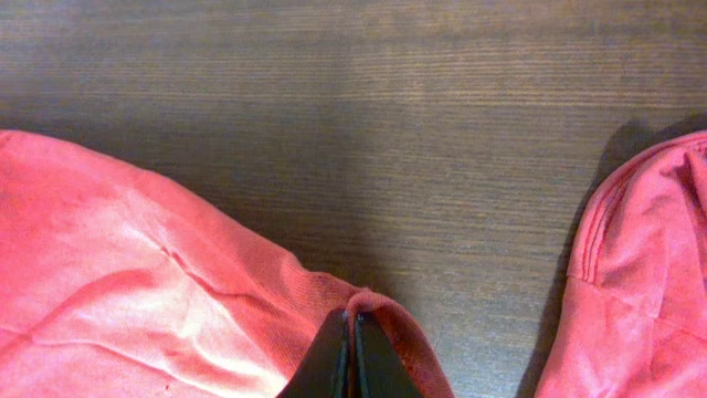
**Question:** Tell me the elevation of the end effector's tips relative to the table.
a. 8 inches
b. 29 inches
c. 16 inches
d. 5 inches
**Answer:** d. 5 inches

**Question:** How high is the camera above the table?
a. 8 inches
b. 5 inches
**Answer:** a. 8 inches

